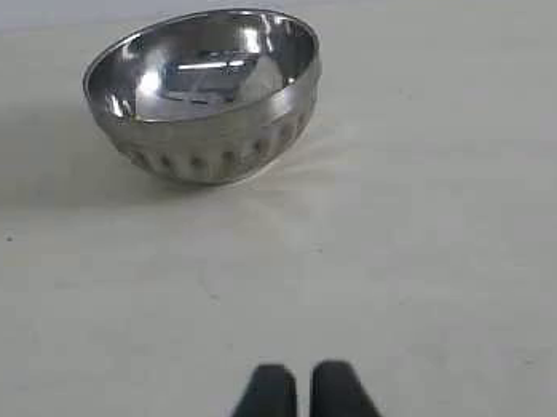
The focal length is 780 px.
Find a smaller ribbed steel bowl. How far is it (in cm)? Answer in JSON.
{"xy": [206, 93], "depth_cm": 48.0}
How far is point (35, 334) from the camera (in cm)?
38.1
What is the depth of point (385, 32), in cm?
60.1
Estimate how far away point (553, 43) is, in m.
0.55
